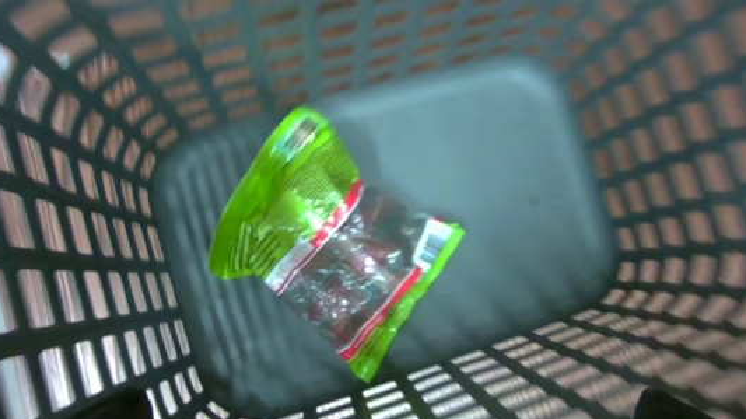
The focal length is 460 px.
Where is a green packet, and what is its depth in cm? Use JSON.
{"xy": [347, 252], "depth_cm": 32.1}
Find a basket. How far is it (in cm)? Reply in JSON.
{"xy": [615, 121], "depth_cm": 35.5}
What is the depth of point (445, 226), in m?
0.36
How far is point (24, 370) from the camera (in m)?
0.18
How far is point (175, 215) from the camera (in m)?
0.36
